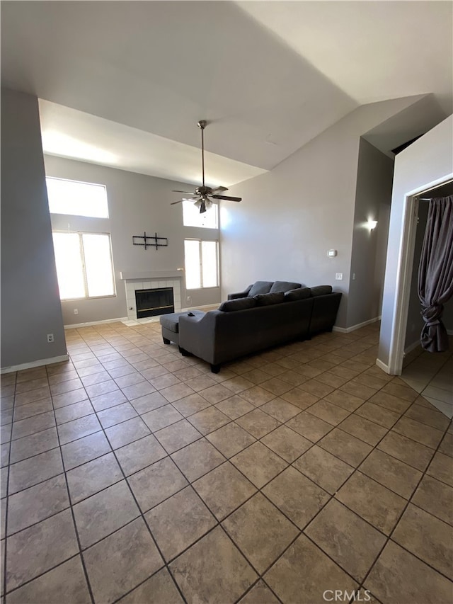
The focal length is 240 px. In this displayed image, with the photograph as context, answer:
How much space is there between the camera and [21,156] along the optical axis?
9.84 feet

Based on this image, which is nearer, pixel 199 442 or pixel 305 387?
pixel 199 442

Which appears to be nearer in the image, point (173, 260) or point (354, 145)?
point (354, 145)

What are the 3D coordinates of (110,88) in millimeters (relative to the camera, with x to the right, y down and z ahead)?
(-1431, -2635, 3018)

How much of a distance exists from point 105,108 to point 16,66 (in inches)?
36.7

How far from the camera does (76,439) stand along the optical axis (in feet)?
6.70

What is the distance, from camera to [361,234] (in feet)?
15.1

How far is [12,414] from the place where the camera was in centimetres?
236

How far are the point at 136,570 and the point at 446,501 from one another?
177cm

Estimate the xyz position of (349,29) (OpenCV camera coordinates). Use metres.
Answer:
(1.24, -2.74, 2.46)

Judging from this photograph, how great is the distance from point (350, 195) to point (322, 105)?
146 centimetres

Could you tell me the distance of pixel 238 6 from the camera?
2.33 meters

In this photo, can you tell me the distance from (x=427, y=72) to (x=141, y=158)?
181 inches

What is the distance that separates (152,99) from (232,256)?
14.2 feet

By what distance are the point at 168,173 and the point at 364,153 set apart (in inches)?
164

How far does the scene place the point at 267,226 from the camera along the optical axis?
598 centimetres

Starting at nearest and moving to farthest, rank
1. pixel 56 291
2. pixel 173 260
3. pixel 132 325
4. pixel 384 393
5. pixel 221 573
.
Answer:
pixel 221 573, pixel 384 393, pixel 56 291, pixel 132 325, pixel 173 260

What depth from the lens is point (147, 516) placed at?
1409 millimetres

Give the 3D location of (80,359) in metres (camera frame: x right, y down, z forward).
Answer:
(-2.20, 0.86, 3.67)

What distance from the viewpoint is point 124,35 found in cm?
243

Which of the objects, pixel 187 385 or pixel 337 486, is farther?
pixel 187 385

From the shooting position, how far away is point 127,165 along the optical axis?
5.32 metres

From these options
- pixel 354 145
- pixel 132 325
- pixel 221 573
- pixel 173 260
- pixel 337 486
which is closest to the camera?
pixel 221 573
